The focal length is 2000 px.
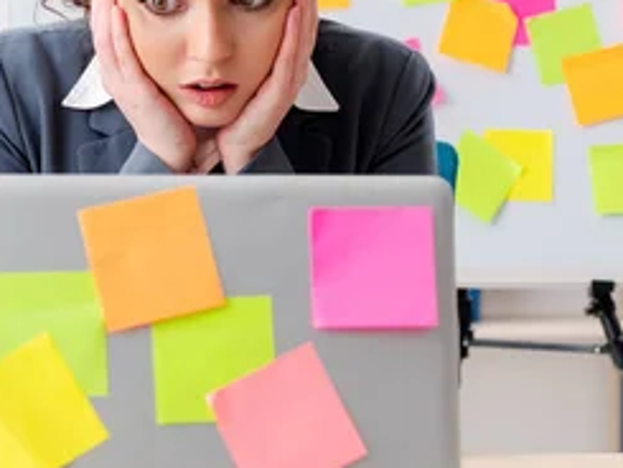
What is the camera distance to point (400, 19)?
8.81 ft

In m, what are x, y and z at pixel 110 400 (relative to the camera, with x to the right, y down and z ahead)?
(-0.13, 0.11, 1.30)

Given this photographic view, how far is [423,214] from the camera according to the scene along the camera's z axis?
134 centimetres

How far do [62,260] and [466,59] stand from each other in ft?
4.81

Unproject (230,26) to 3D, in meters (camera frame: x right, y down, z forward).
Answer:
(-0.08, -0.20, 1.92)

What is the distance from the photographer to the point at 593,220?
8.79 ft

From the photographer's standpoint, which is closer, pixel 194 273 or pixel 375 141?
pixel 194 273

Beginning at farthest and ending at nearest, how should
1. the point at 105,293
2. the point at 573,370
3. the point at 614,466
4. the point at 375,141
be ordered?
the point at 573,370 → the point at 375,141 → the point at 614,466 → the point at 105,293

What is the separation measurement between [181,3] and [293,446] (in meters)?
0.70

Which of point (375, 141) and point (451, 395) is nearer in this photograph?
point (451, 395)

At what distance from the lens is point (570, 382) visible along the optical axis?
157 inches

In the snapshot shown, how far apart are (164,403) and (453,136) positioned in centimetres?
145

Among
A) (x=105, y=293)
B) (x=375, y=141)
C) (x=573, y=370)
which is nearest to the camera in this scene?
(x=105, y=293)

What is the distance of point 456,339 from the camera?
1.34 metres

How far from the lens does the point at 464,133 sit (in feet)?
8.84

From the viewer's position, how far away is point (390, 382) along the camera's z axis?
4.32 feet

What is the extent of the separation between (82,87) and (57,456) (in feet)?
2.71

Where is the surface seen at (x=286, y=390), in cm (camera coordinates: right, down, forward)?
(-2, 10, 131)

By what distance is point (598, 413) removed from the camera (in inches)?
157

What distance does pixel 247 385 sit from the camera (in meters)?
1.31

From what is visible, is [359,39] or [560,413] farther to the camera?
[560,413]

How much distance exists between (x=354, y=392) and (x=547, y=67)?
144cm

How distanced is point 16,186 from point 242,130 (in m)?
0.73
